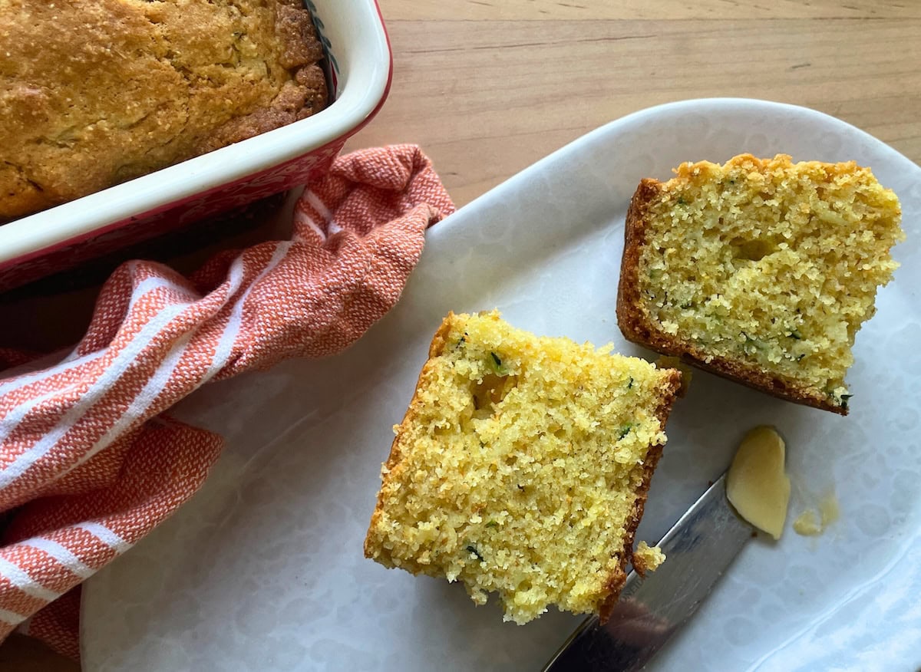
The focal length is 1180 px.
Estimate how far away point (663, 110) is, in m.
0.336
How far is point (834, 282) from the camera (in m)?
0.309
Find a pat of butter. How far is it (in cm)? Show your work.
Pixel: (760, 480)
Opposite edges: (756, 427), (764, 531)
Span in pixels = √((764 - 756)² + (531 - 427)²) = 104 px
Actual span ≈ 2.9 cm
Depth = focal length × actual span / span in pixels = 1180 × 2.9 / 104 = 32.9 cm
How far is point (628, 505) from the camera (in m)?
0.304
